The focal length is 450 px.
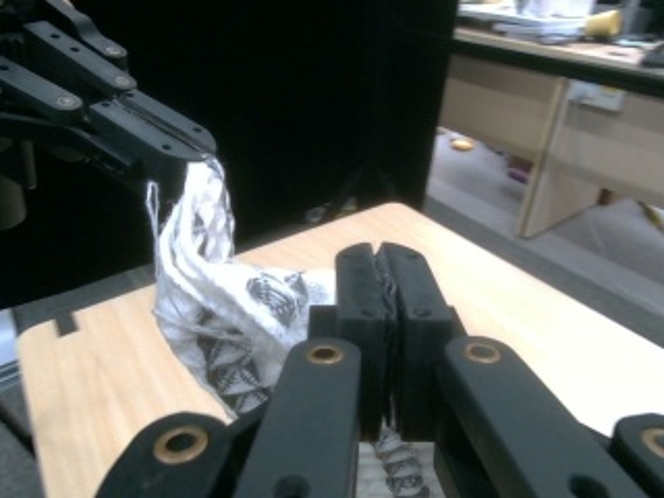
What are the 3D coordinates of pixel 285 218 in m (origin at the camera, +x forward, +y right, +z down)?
(1.553, -0.160, -0.103)

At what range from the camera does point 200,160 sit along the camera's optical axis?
0.477 ft

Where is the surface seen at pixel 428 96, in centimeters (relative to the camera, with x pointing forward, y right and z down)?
(142.3, 30.5, -48.2)

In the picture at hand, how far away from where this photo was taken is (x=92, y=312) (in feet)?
1.78

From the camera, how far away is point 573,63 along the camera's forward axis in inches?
48.23

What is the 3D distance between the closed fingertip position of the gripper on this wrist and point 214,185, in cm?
6.5

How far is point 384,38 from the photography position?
1410mm

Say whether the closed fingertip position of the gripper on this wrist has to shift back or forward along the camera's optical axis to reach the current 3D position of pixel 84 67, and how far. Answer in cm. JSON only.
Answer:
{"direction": "forward", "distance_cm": 5.0}

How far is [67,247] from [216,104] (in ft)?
1.70

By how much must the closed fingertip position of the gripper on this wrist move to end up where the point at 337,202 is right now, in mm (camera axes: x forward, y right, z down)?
(1552, 10, -178)

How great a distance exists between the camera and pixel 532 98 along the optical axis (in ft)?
5.38

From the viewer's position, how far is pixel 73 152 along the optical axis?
0.15 m

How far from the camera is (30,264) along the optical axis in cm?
102.1

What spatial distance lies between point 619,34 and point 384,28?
0.99 metres

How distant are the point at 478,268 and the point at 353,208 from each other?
1150 millimetres

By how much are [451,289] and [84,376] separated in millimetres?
440

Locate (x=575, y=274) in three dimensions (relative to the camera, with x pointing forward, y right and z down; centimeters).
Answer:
(164.5, 89.4, 9.5)

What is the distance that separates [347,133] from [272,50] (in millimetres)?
415

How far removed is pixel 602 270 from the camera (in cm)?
166.0

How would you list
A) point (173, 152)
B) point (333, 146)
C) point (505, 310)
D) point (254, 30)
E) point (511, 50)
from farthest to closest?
point (333, 146)
point (511, 50)
point (254, 30)
point (505, 310)
point (173, 152)

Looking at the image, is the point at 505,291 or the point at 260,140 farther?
the point at 260,140

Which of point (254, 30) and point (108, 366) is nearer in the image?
point (108, 366)

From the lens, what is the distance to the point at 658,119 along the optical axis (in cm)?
135.7

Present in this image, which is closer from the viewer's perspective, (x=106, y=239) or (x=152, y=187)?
(x=152, y=187)

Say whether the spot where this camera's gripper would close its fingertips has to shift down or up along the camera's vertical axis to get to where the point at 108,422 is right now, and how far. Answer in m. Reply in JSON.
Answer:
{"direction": "down", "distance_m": 0.155}

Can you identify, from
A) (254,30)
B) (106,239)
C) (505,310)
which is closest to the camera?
(505,310)

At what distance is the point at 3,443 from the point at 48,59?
4.145 feet
